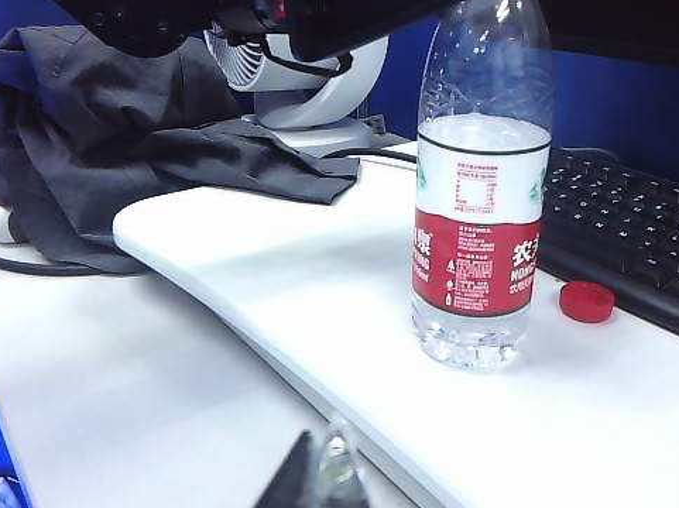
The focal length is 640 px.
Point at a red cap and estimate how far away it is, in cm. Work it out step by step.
Position in the image: (586, 299)
Endpoints: (559, 297), (614, 306)
Apparent span = √((614 - 559)² + (306 - 297)²) = 56 px
Actual span ≈ 3.3 cm
Depth = focal length × actual span / apparent span = 640 × 3.3 / 56 = 37.7 cm
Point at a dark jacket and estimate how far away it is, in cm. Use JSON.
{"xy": [105, 136], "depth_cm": 58.0}
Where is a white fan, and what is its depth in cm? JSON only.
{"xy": [302, 86], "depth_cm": 76.2}
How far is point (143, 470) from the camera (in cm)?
34.2
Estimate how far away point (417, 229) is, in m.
0.34
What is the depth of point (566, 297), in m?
0.41
